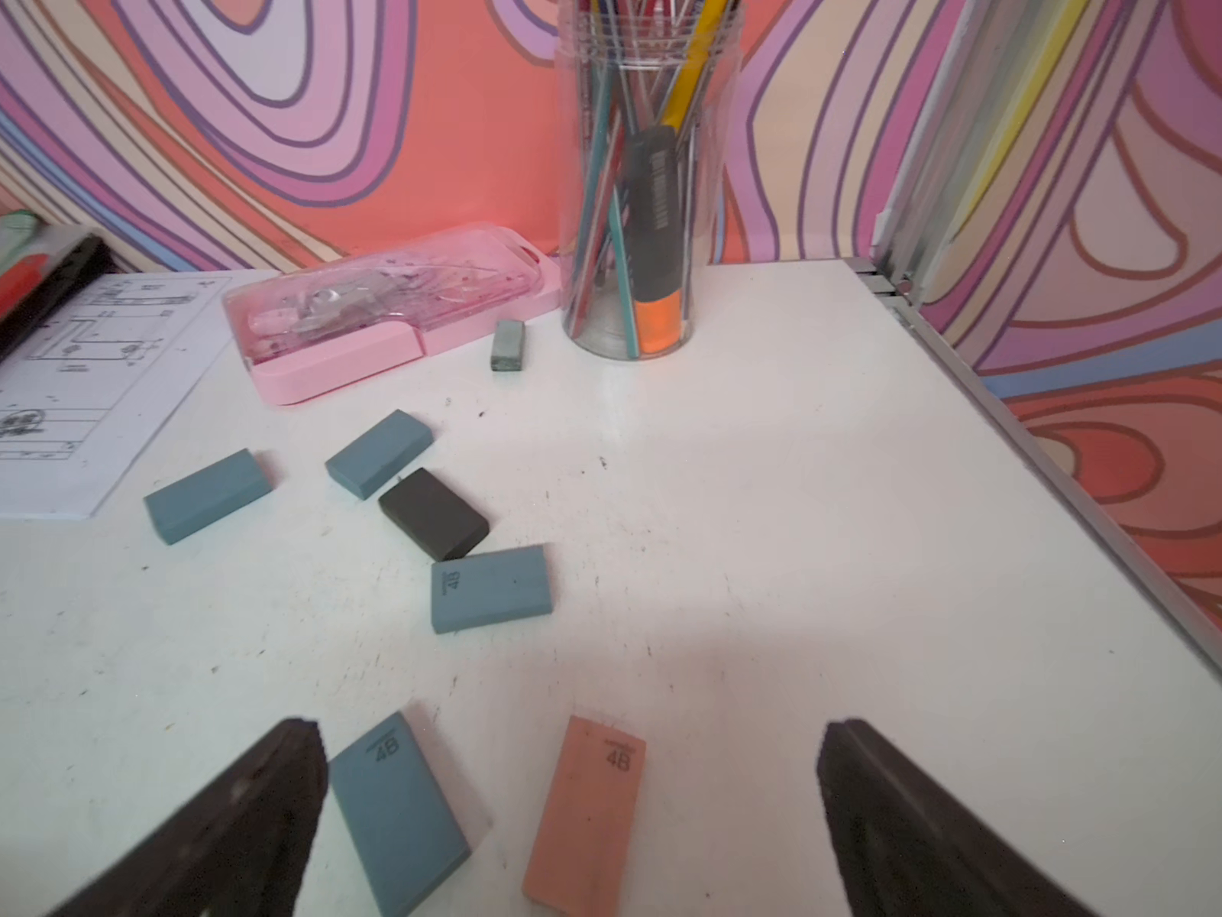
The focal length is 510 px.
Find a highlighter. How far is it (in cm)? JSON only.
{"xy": [654, 214], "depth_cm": 26.7}
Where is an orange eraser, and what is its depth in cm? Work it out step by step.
Location: (588, 817)
Edge pixels: (544, 810), (631, 830)
Size in the image = √((631 − 544)² + (830 − 810)²) = 89 px
Actual size ≈ 2.7 cm
Depth = focal length × actual size / size in the image = 510 × 2.7 / 89 = 15.5 cm
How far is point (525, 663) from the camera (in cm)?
19.1
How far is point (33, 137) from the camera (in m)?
0.344
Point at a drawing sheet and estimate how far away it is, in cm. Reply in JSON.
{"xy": [30, 395], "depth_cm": 28.3}
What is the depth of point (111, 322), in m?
0.333
